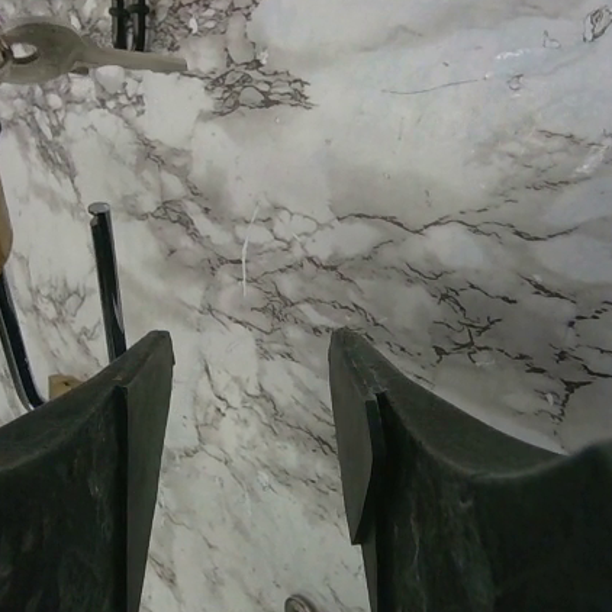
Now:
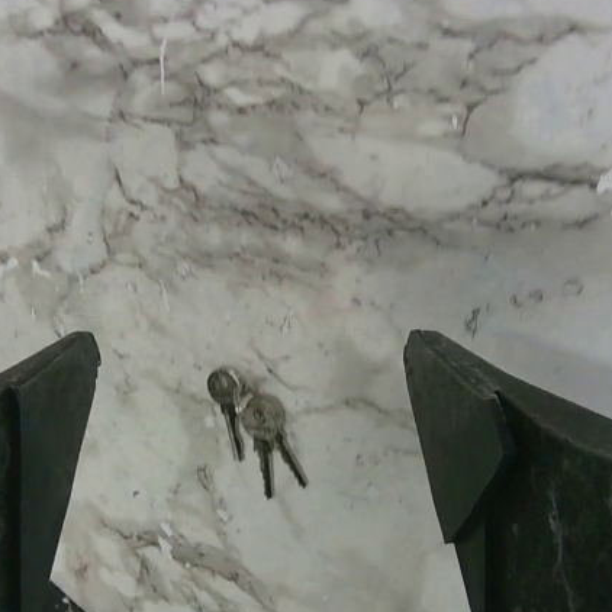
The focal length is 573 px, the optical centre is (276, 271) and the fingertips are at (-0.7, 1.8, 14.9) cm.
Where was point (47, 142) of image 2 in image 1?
[150, 319]
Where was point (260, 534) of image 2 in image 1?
out of view
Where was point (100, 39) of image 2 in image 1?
[192, 231]
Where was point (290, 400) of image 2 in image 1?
out of view
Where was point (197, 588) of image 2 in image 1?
out of view
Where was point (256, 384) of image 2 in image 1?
out of view
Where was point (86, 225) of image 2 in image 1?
[181, 407]
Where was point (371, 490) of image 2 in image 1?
out of view
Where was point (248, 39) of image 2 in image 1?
[322, 257]
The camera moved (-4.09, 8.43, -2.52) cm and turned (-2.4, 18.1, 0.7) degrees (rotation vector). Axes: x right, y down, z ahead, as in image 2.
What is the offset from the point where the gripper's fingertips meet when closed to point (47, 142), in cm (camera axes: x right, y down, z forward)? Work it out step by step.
Match in image 1: (150, 319)
Lens distortion: small
With the camera's turn undone = (150, 319) rotated by (2.4, -18.1, -0.7) degrees = (-60, 302)
Shift in y = 302 − 142 = 160 px
Pixels from centre = 302 − 271 = 31 px
Depth = (focal length × move down − pixels from centre × move ahead) ÷ shift = (573 × 8.43 − 31 × (-2.52)) ÷ 160 = (4830.39 − (-78.12)) ÷ 160 = 4908.51 ÷ 160 = 30.7 cm
Right of the camera = (x − centre x) × depth ÷ focal length = (47 − 276) × 30.7 ÷ 573 = -12.3 cm
Down from the camera = (y − centre y) × depth ÷ focal length = (142 − 271) × 30.7 ÷ 573 = -6.9 cm
From the fingertips = (right, down, depth) − fingertips = (-12.3, -6.9, 30.7) − (-0.7, 1.8, 14.9) = (-11.6, -8.7, 15.8) cm
Is that point where the fingertips would close? no
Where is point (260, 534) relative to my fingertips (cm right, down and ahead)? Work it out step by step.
Match in image 1: out of view, so can't triangulate
Estimated depth ≈ 26.5 cm
Right of the camera = (x − centre x) × depth ÷ focal length = (260 − 276) × 26.5 ÷ 573 = -0.7 cm
Down from the camera = (y − centre y) × depth ÷ focal length = (534 − 271) × 26.5 ÷ 573 = 12.2 cm
From the fingertips = (right, down, depth) − fingertips = (-0.7, 12.2, 26.5) − (-0.7, 1.8, 14.9) = (0.0, 10.4, 11.6) cm
Is that point where the fingertips would close? no
